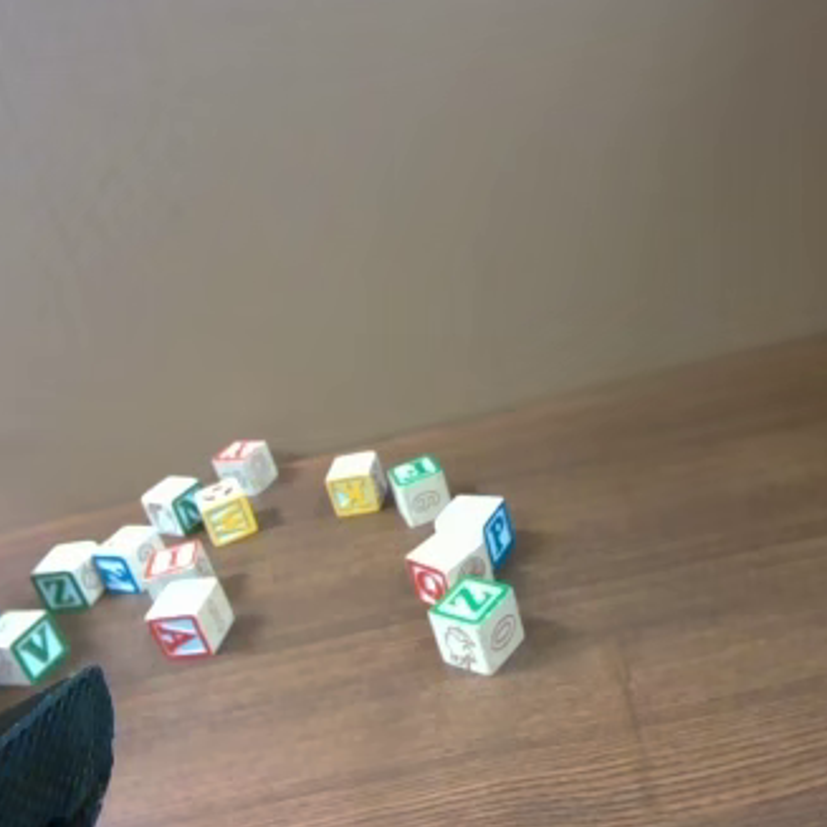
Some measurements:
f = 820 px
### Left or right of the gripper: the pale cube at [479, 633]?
Left

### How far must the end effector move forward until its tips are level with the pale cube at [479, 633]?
8.9 inches

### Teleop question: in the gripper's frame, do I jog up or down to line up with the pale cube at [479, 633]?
Down

